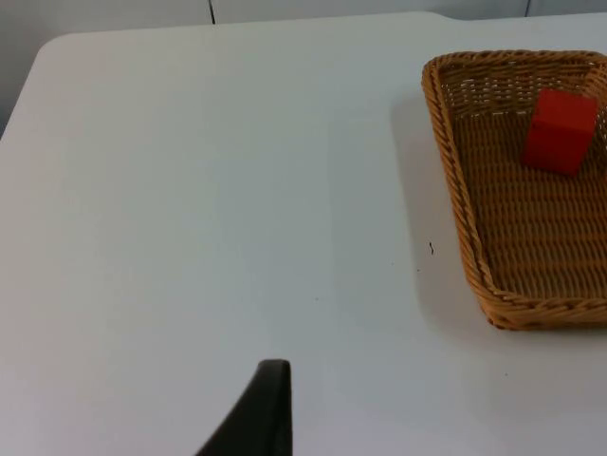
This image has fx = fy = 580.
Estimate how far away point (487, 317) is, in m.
0.458
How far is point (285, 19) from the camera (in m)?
0.761
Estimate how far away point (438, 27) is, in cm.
72.9
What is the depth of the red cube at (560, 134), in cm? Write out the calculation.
True size ≈ 6.8 cm
Edges: (551, 170), (571, 93)
Apparent size = √((571 − 551)² + (170 − 93)²) = 80 px
Distance = focal length × true size ÷ apparent size = 580 × 6.8 ÷ 80 = 49.3 cm
